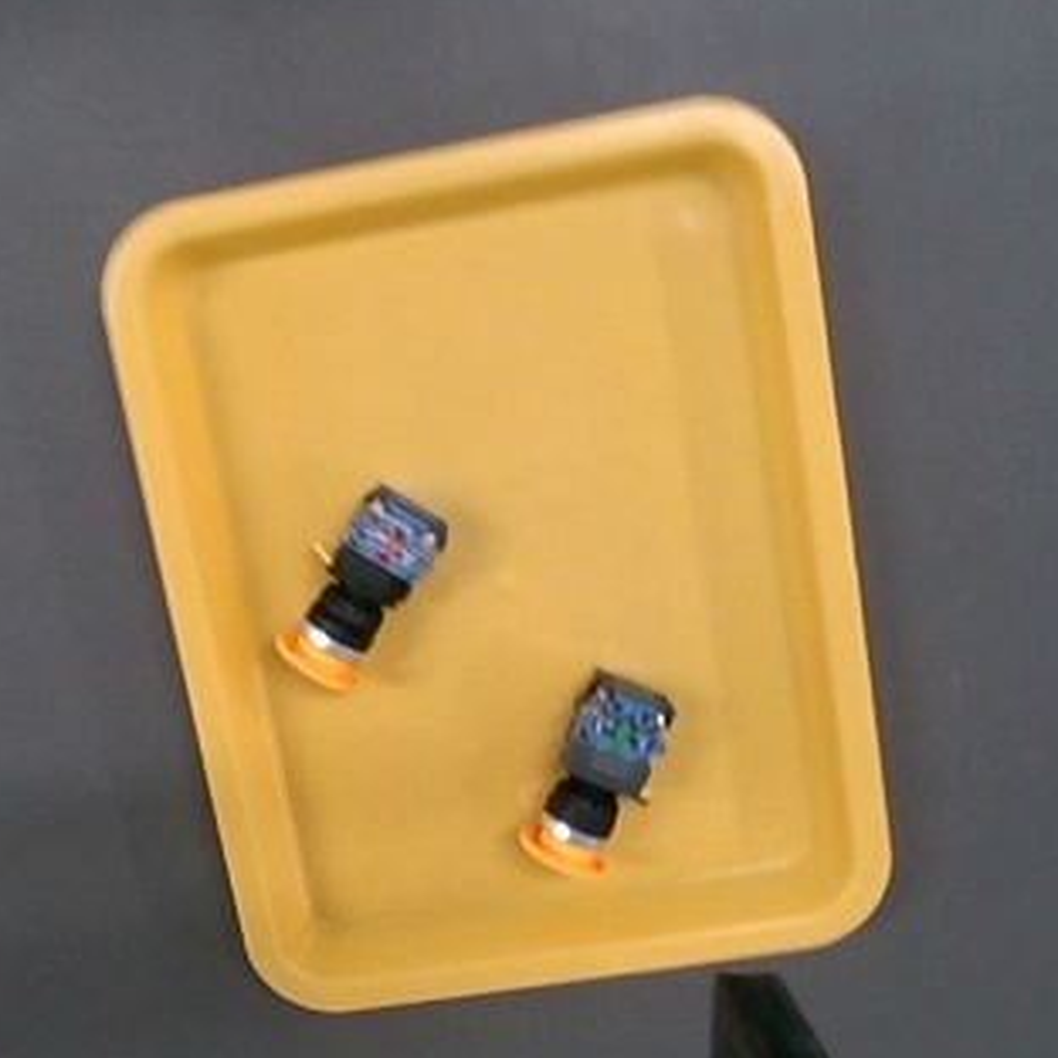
The camera is separated from the yellow tray at <551, 330> by 516 mm.
To fit around the yellow tray at <551, 330>, the fingers should spread 264 mm.
